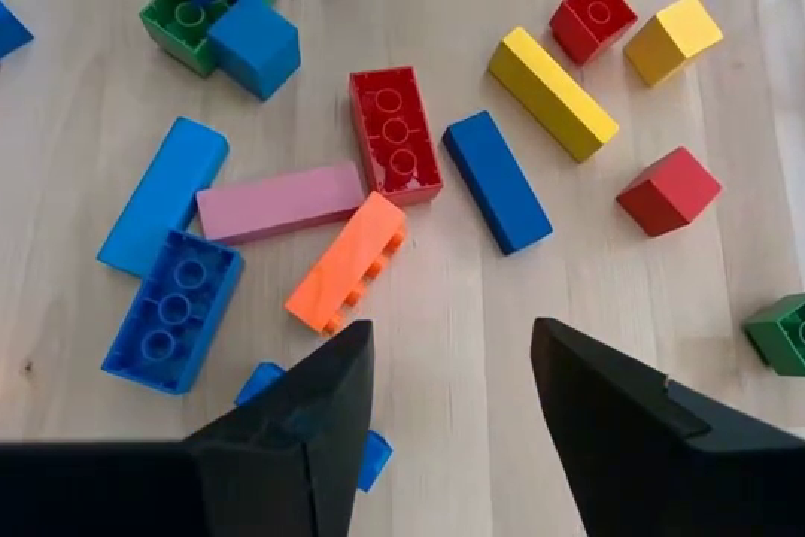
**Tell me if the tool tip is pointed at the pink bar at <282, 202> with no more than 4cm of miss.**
No

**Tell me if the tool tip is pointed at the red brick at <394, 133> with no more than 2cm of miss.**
No

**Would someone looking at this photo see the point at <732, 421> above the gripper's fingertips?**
No

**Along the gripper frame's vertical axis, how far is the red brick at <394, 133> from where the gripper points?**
Up 3.4cm

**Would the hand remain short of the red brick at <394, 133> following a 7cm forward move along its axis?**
Yes

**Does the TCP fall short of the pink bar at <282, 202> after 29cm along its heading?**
No

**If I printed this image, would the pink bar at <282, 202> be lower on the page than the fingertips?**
No

